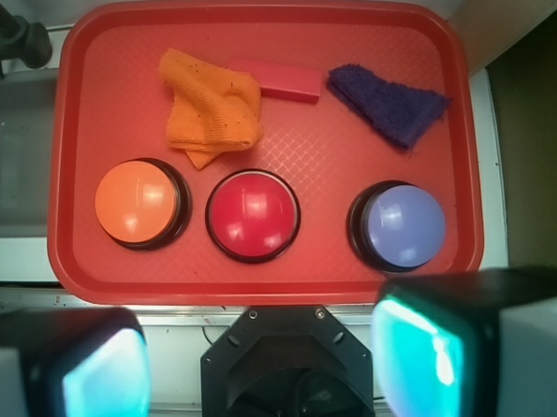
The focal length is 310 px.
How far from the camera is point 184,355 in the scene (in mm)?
276

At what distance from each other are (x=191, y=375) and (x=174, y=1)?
0.361 meters

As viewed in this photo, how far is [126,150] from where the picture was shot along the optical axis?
0.286m

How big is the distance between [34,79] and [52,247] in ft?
0.600

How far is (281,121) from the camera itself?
0.975ft

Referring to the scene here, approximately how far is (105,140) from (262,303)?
8.44 inches

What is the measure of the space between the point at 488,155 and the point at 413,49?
13.3cm

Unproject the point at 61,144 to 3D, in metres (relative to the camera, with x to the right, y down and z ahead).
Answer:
(-0.202, -0.061, 0.270)

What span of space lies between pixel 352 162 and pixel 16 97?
35.3cm

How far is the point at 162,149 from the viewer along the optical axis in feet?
0.944

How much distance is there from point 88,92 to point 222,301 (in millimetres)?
244

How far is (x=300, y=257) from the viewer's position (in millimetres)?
284

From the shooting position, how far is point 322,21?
0.310m

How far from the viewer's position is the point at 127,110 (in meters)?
0.291

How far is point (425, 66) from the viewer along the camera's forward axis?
0.312 m

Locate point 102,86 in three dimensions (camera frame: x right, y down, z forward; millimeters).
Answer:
(-174, -122, 292)

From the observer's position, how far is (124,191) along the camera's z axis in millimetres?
246

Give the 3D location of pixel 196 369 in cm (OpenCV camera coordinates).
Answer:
(-7.6, 15.0, 27.5)
